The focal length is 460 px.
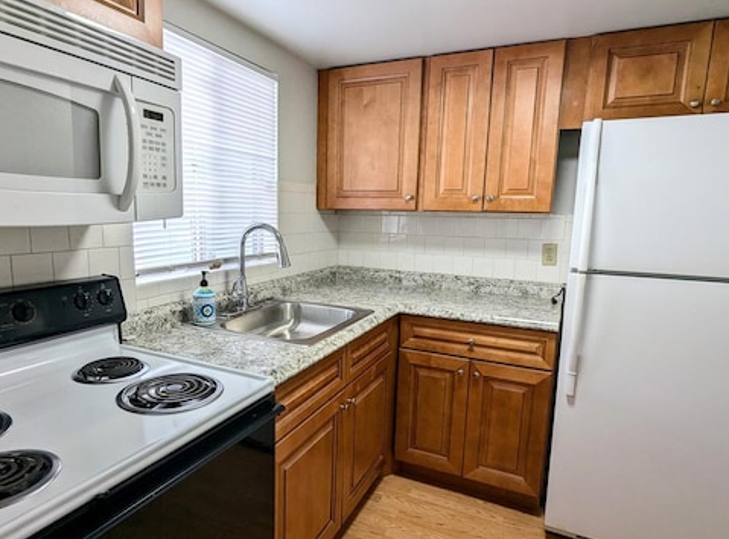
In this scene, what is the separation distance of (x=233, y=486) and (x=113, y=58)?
3.34 ft

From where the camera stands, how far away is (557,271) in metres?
2.47

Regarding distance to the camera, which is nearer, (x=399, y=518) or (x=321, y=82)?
(x=399, y=518)

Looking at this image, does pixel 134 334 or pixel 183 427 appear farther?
pixel 134 334

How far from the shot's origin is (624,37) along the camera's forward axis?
2.04 meters

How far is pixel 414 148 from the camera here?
2414 millimetres

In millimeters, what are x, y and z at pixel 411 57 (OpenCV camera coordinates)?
(235, -1085, 2380)

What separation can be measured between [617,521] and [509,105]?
1.84 meters

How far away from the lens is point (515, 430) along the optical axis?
2092 millimetres

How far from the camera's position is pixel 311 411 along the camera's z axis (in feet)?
4.86

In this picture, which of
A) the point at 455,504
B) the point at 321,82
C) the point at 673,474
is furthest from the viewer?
the point at 321,82

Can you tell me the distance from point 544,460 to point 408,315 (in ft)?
2.84

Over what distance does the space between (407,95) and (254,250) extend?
113cm

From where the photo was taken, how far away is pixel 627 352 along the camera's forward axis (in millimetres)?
1770

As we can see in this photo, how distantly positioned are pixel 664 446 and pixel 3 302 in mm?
2197

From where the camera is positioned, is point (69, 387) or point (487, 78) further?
point (487, 78)

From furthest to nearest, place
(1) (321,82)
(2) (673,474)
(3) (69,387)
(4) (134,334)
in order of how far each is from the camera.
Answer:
(1) (321,82) > (2) (673,474) > (4) (134,334) > (3) (69,387)

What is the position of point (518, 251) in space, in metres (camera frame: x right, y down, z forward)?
(0.83, -0.09, 2.54)

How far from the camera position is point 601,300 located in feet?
5.81

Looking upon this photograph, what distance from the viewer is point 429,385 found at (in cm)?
222

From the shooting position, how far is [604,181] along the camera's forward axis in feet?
5.68

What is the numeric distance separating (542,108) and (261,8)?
1319 mm

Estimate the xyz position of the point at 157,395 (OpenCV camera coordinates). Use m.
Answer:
(-0.48, 0.29, 1.02)
